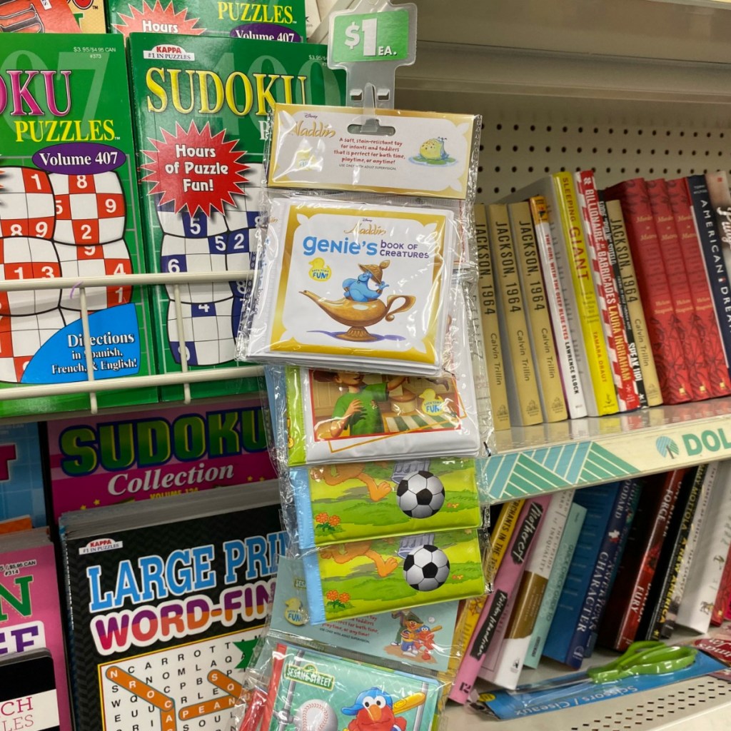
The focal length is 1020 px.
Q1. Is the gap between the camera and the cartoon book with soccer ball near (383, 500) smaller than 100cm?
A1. yes

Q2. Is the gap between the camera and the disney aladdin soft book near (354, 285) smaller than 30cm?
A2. no

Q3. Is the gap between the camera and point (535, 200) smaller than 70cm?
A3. no

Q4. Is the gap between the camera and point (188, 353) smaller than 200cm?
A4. yes

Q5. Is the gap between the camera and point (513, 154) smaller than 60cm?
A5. no

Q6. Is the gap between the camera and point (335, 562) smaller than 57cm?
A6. no

